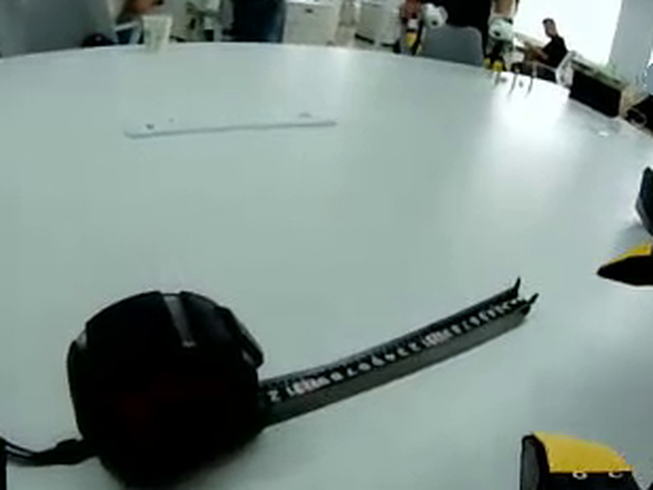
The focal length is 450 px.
Q1. Compared with pixel (197, 13), is the tape measure at (165, 383) closer to the camera? (Y/N)
A1. Y

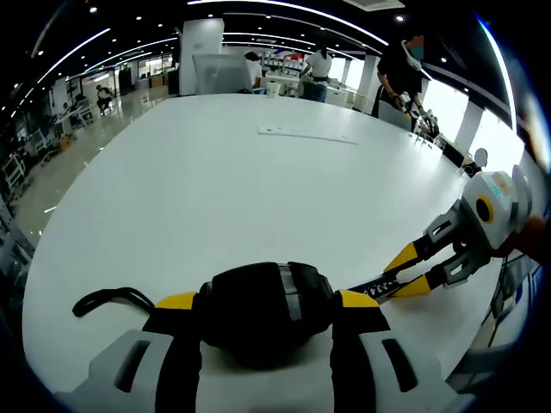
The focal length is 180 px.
Q2. Compared with pixel (349, 305), is pixel (288, 209) closer to the camera? (Y/N)
A2. N

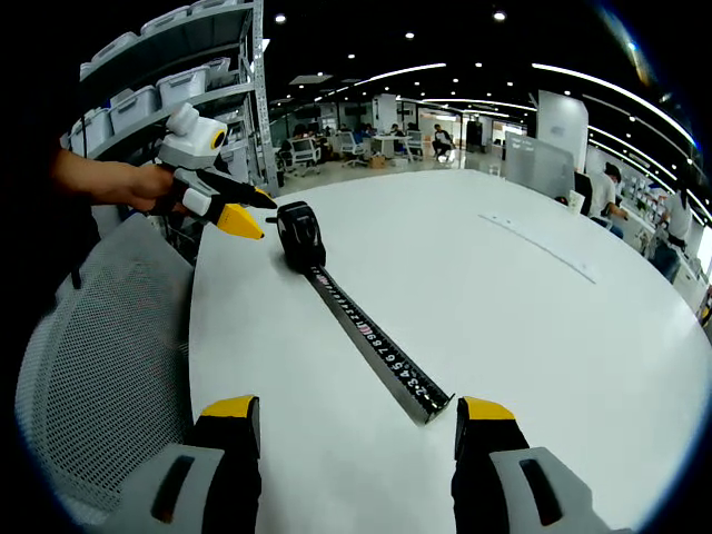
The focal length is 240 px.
Q3. Compared with pixel (375, 138), is pixel (371, 237) closer to the camera? (Y/N)
A3. Y

